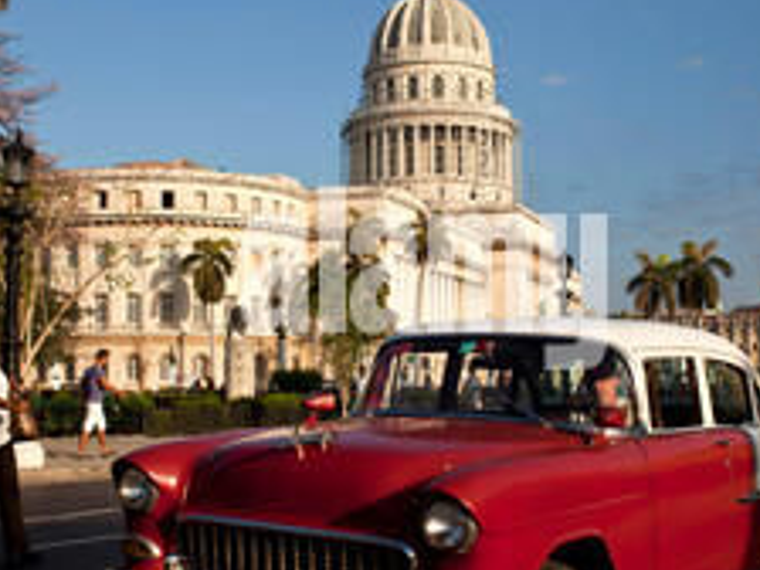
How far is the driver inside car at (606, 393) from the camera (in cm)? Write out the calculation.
Edges: (607, 348), (620, 429)
Actual size ≈ 39.7 cm
Apparent size = √((620 − 607)² + (429 − 348)²) = 82 px
Focal length ≈ 1130 px
Depth = focal length × actual size / apparent size = 1130 × 39.7 / 82 = 547.1 cm
